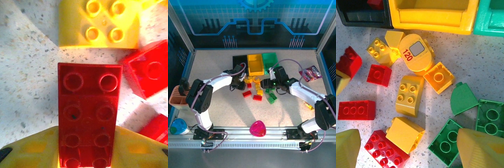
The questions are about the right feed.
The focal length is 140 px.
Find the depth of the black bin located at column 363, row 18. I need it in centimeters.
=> 24.8 cm
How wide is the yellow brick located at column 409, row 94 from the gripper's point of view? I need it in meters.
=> 0.036 m
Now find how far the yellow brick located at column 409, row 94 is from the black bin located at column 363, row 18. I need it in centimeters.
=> 16.4 cm
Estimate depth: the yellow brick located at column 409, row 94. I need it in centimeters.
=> 20.2 cm
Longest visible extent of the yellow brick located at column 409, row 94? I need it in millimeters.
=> 61 mm
